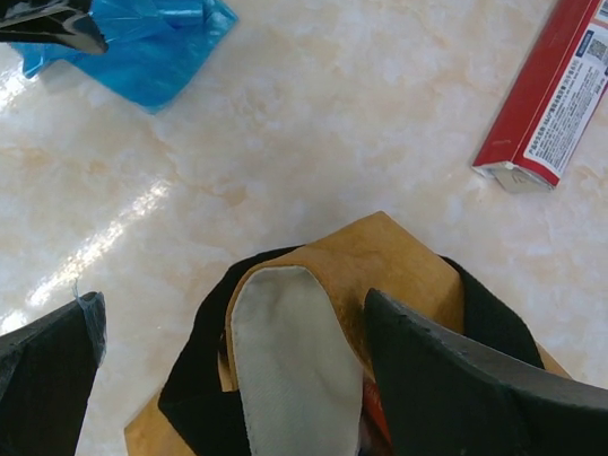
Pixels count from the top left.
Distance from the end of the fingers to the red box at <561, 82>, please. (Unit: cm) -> Roughly 33.8 cm.
